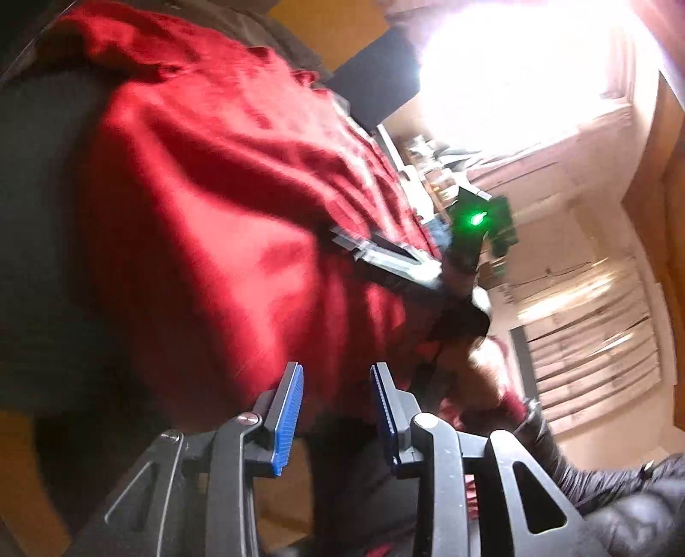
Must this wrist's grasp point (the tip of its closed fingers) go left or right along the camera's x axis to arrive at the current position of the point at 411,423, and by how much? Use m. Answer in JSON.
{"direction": "right", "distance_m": 0.023}

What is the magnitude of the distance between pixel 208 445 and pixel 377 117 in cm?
125.6

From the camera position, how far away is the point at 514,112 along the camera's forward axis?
44.37 inches

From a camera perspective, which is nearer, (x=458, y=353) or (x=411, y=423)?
(x=411, y=423)

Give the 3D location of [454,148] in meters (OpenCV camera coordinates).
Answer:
(0.816, -1.034, 1.482)

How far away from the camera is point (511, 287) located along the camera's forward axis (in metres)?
2.617

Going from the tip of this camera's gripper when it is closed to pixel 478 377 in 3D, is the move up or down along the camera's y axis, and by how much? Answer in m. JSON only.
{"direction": "down", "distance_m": 0.028}

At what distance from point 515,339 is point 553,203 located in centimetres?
173.6

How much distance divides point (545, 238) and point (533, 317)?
0.974 meters

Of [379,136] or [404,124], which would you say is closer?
[379,136]

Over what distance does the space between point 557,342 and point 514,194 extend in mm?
1738

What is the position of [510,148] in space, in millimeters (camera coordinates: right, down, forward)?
(1222, -1051, 1341)

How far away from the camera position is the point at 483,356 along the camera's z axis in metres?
0.177

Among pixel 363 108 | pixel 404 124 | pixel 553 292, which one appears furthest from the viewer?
pixel 553 292

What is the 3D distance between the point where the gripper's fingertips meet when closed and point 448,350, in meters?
0.101

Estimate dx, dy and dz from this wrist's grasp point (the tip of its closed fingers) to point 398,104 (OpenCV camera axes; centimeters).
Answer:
(27.6, -90.7, 80.4)

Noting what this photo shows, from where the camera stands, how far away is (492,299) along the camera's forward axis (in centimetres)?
268.6

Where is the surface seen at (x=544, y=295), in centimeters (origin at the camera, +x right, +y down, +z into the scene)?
(242.2, -1.3, 237.0)

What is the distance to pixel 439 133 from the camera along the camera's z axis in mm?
1370

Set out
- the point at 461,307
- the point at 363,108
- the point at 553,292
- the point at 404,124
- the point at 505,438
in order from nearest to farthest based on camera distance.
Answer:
the point at 505,438
the point at 461,307
the point at 363,108
the point at 404,124
the point at 553,292

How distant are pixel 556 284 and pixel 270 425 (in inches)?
134.67

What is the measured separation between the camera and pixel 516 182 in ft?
5.852

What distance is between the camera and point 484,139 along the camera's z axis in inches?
54.29

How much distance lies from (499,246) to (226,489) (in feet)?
9.738

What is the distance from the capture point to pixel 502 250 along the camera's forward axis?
2.378 meters

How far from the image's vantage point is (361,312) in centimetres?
19.8
